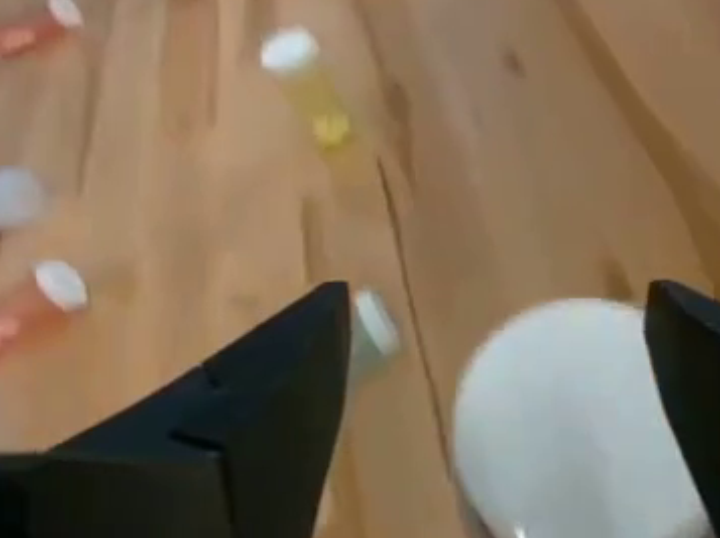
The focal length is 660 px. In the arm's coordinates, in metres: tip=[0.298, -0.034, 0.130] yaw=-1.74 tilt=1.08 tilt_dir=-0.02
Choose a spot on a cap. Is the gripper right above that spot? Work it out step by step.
Cap: at (577, 438)
Where the gripper would land: (594, 523)
Error right in the image ≈ -0.002 m
Error up in the image ≈ 0.027 m
Image right, in the arm's axes = (cos(yaw), sin(yaw)) = (cos(-1.74), sin(-1.74)) = (-0.168, -0.986)
Image up, in the arm's axes = (-sin(yaw), cos(yaw)) = (0.986, -0.168)
Move = error right × image right + error up × image up = -0.002 × (-0.168, -0.986) + 0.027 × (0.986, -0.168) = (0.027, -0.003) m
Target = tip + move = (0.298, -0.034) + (0.027, -0.003) = (0.325, -0.037) m
Length of the move = √(0.027² + (-0.003)²) = 0.027 m
Lined up (within 0.02 m)? 0.027 ≥ 0.02, so no
